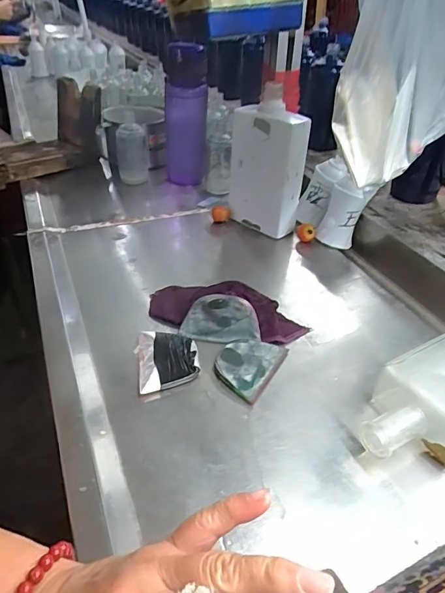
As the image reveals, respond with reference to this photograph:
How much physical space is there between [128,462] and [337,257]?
0.42m

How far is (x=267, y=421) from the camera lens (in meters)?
0.39

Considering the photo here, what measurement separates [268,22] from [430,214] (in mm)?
380

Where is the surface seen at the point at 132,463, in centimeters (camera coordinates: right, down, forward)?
(-7.4, 13.7, 35.8)

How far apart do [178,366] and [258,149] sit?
0.35 metres

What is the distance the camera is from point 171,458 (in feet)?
1.19

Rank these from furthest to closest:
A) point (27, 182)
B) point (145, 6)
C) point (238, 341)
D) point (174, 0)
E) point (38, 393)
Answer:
1. point (145, 6)
2. point (38, 393)
3. point (27, 182)
4. point (174, 0)
5. point (238, 341)

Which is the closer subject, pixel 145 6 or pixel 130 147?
pixel 130 147

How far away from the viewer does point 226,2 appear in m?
0.54

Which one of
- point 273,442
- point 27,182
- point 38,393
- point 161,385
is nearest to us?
point 273,442

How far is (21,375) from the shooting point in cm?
116.1

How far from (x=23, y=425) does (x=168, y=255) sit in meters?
0.70

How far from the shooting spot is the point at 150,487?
1.126 feet

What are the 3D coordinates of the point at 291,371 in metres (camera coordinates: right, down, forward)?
(0.071, 0.077, 0.450)

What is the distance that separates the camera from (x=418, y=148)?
54.4cm

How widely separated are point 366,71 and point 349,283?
285mm

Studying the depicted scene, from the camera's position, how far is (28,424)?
1.08 m

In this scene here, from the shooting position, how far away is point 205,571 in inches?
7.63

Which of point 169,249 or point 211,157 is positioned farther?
point 211,157

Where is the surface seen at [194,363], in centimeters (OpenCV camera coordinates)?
(-2.8, 6.8, 44.2)

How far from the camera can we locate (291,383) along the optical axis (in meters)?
0.43

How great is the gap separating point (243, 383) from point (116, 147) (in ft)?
1.91

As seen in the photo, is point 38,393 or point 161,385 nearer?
point 161,385
